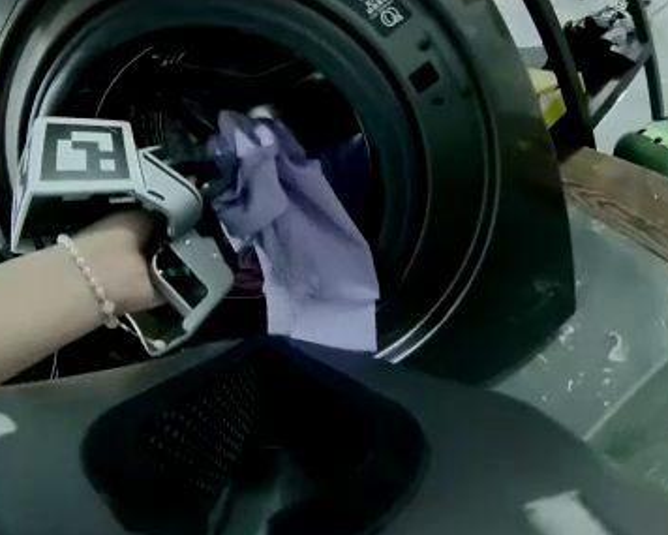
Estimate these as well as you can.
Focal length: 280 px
**Question:** Of the spot at pixel (336, 59) and the spot at pixel (81, 318), which is a longer way from the camera?
**Answer:** spot at pixel (336, 59)

**Question:** Ranking the spot at pixel (507, 179) and the spot at pixel (194, 293) by distance from the camera, which comes out farther?
**Answer:** spot at pixel (507, 179)

**Question:** Estimate the distance from the camera to the spot at pixel (344, 81). In inches, please.
**Answer:** 6.4

